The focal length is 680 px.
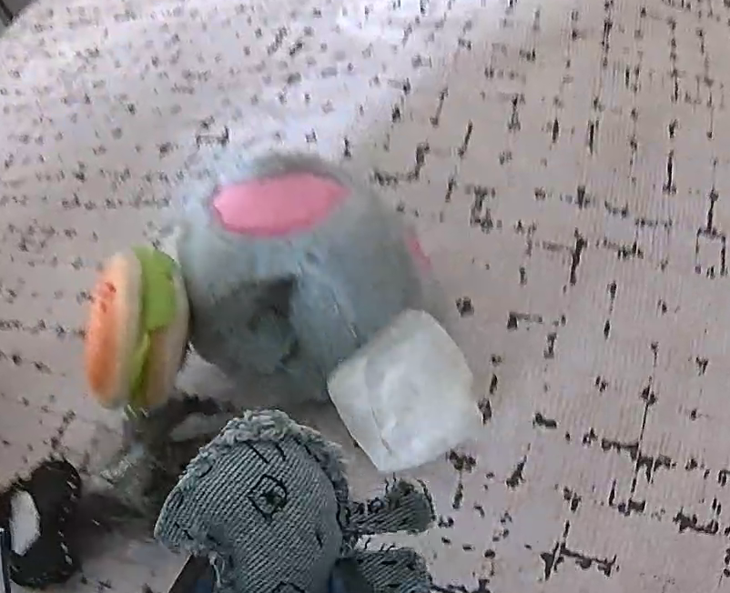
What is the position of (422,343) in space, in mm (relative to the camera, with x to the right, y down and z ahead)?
(18, 14, 212)

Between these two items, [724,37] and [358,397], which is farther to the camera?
[724,37]

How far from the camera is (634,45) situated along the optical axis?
345 millimetres

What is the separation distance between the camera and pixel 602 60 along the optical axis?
0.340 m

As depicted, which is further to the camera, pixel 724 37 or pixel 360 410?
pixel 724 37

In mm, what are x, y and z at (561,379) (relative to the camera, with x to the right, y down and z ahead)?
(72, 28, 241)

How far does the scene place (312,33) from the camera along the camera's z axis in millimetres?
427

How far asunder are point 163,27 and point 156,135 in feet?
0.513

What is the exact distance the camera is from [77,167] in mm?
401

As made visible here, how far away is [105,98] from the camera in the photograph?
45.4 centimetres

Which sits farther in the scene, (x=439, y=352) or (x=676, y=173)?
(x=676, y=173)

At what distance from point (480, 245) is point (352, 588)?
197mm

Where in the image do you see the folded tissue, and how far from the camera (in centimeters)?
[404, 388], 20.9 centimeters

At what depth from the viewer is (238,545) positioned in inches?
4.83

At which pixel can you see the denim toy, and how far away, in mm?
(273,544), 123 mm

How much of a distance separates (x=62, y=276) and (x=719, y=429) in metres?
0.328

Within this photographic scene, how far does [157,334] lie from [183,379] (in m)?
0.040

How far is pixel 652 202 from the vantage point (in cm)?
28.2

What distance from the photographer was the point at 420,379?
0.688 feet
